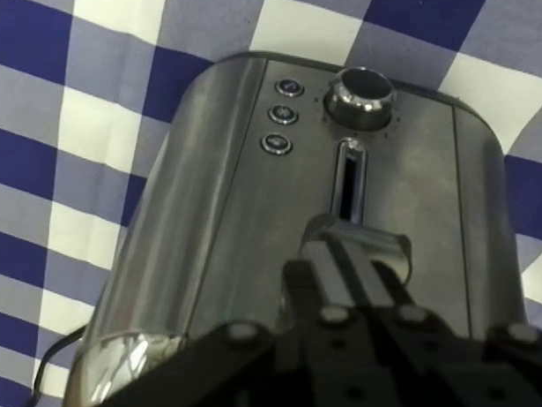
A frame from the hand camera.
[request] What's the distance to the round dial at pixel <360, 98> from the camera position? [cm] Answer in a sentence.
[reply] In this image, the depth of the round dial at pixel <360, 98> is roughly 24.3 cm.
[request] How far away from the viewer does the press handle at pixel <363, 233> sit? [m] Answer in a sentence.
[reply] From where the picture was taken, the press handle at pixel <363, 233> is about 0.177 m away.
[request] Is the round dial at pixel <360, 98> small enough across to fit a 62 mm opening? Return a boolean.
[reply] true
